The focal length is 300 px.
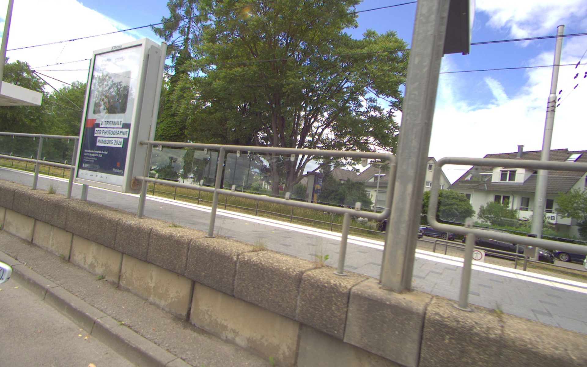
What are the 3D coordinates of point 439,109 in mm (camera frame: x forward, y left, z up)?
(2204, -1056, 576)

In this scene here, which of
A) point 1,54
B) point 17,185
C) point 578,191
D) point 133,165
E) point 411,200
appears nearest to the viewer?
point 411,200

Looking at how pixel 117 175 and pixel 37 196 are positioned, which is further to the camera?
pixel 37 196

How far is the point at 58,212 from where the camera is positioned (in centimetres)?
410

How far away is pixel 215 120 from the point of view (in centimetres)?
2372

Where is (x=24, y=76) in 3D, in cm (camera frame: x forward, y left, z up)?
(4382, 3926, 1607)

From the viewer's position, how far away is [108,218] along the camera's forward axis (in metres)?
3.49

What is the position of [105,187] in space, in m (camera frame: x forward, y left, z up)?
(3.87, 2.42, 0.06)

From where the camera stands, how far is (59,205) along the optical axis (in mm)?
4072

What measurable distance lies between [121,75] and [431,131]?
12.6 feet

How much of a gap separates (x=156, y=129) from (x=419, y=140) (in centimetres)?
326

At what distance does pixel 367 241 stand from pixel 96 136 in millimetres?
4110

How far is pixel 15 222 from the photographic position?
503 cm

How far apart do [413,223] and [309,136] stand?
69.6ft

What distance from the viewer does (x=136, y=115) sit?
12.1 feet

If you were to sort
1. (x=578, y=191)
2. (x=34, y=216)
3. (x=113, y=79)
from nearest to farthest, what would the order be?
1. (x=113, y=79)
2. (x=34, y=216)
3. (x=578, y=191)

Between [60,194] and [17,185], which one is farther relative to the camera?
[17,185]

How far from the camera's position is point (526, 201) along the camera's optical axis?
110 feet

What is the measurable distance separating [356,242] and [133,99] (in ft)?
11.1

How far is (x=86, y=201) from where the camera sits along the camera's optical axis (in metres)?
4.53

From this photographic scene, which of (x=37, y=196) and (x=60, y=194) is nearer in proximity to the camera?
(x=37, y=196)

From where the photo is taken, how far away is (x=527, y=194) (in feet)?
109

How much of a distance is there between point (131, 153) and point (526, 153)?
156ft
